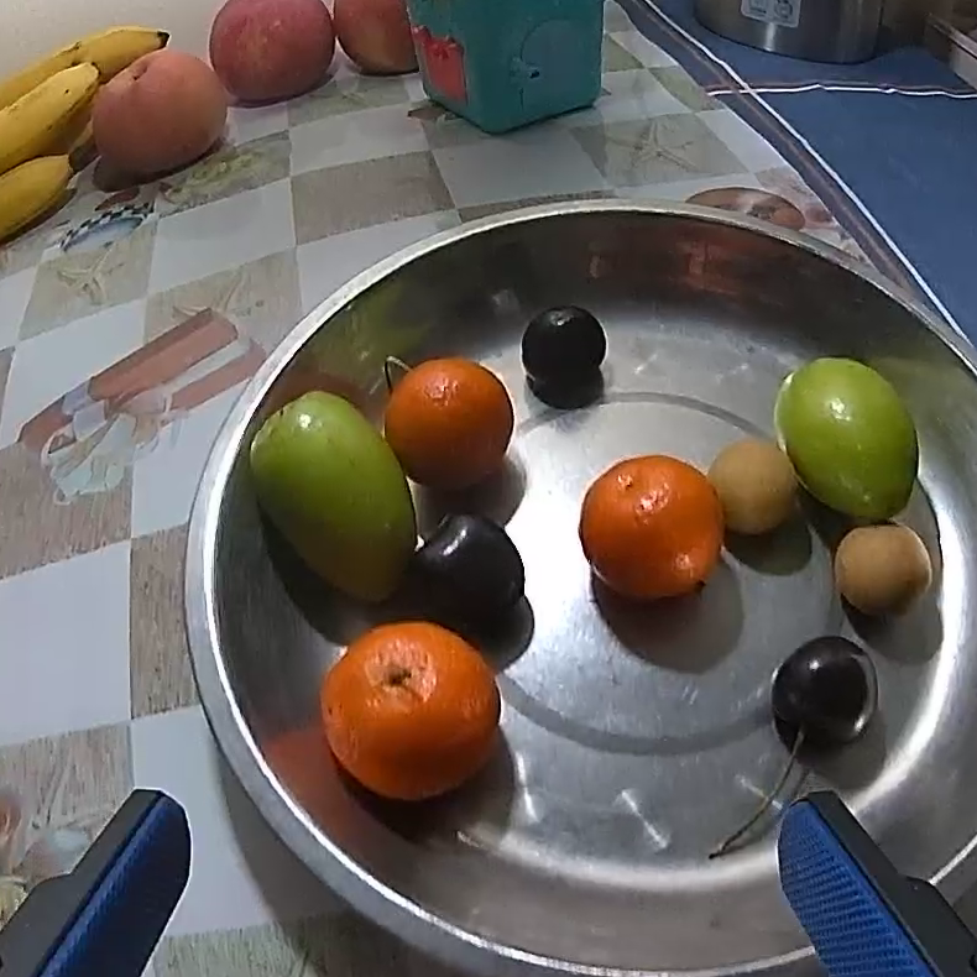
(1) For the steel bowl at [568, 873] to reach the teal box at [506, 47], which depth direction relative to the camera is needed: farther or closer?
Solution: farther
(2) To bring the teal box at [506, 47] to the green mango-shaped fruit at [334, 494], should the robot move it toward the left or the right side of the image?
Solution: left
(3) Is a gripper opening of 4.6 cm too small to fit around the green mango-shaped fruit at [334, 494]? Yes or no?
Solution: No
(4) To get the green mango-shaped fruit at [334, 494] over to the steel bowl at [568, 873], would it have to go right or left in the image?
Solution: right
